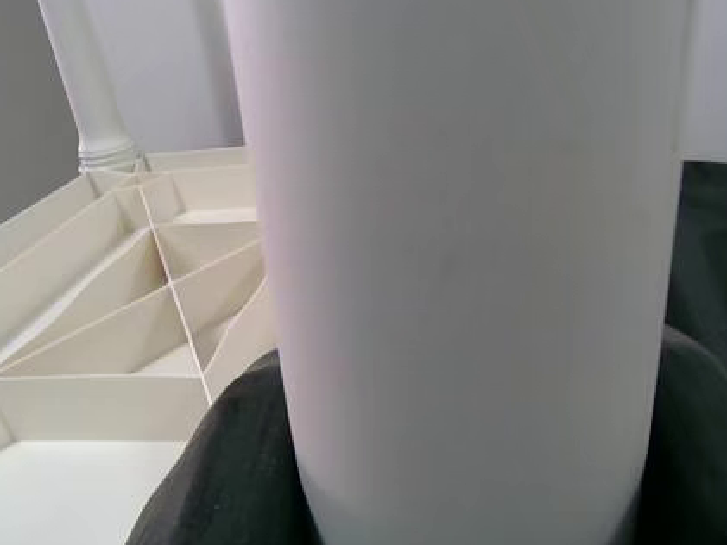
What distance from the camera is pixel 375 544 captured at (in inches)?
2.38

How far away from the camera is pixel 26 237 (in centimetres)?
51.0

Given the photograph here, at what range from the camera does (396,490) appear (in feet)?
0.190

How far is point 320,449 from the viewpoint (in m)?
0.061

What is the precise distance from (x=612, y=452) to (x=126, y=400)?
0.265m

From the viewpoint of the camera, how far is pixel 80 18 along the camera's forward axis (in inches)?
22.32

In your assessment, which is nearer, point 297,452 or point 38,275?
point 297,452

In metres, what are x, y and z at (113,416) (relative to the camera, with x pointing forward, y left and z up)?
(0.294, 0.105, -0.061)

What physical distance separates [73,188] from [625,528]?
57.9 centimetres

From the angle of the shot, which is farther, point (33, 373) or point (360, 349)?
point (33, 373)

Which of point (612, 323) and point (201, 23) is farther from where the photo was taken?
point (201, 23)

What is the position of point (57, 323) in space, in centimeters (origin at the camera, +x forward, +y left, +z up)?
(35.8, 15.4, -2.6)

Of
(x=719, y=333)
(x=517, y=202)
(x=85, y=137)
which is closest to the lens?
(x=517, y=202)

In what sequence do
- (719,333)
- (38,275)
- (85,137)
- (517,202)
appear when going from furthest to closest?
(85,137)
(38,275)
(719,333)
(517,202)

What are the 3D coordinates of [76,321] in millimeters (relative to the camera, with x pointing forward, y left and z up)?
(370, 149, -26)

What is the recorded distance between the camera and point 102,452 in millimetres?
289

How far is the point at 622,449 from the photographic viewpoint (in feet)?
0.194

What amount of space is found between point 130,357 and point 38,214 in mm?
245

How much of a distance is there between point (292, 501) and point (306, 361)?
0.013m

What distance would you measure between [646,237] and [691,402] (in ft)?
0.058

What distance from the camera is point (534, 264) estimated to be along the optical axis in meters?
0.053

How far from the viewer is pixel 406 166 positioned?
0.174 feet

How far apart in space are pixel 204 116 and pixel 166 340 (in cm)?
37.9
